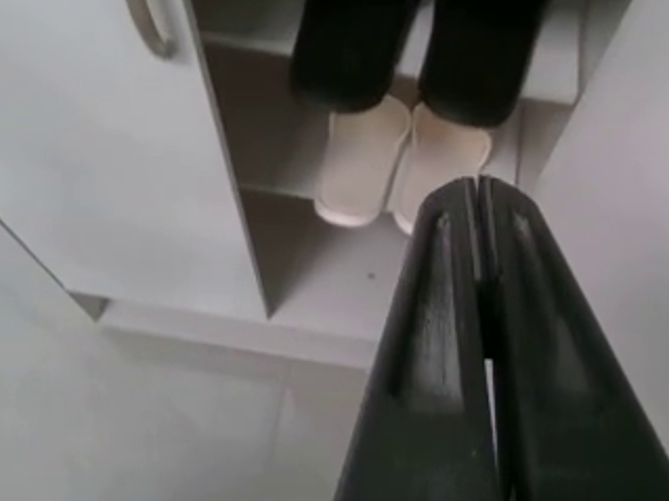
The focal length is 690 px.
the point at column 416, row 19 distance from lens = 54.8 centimetres
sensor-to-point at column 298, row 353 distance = 92.1 centimetres
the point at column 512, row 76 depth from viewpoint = 50.5 centimetres
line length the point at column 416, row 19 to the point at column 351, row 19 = 6.4 centimetres
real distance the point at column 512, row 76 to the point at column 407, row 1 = 10.0 centimetres
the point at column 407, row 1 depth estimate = 52.2 centimetres
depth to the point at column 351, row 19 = 51.5 centimetres
